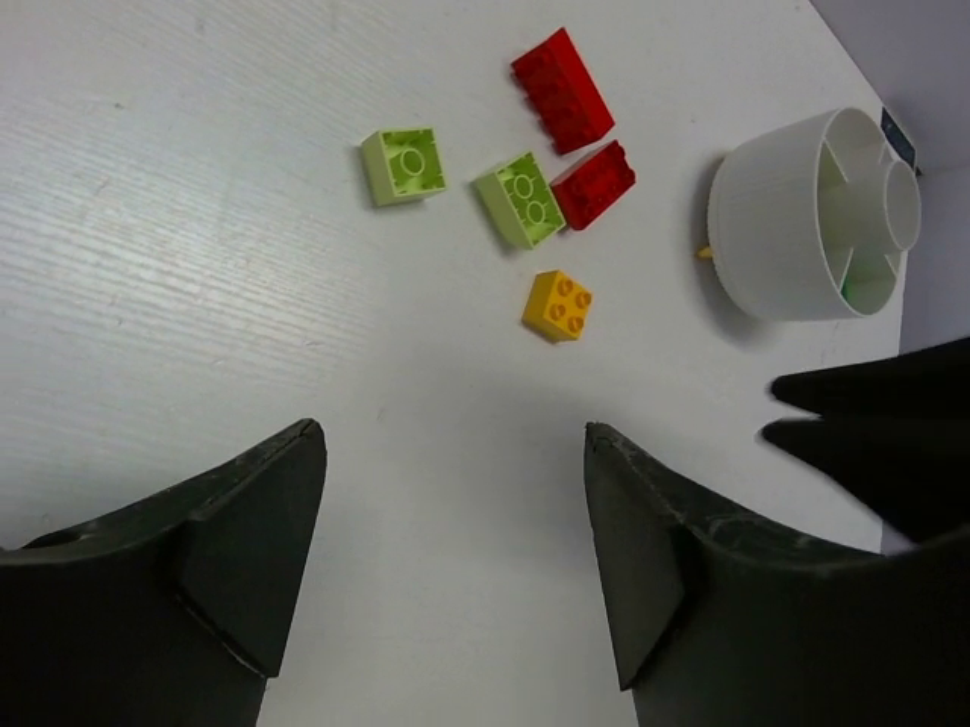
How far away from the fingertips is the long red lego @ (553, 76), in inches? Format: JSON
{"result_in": 10.6}

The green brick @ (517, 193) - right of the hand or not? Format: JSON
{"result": true}

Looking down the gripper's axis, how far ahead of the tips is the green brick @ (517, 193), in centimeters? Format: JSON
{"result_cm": 20.1}

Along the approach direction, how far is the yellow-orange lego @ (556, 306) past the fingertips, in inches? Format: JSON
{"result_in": 6.4}

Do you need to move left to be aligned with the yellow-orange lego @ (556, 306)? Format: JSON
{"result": false}

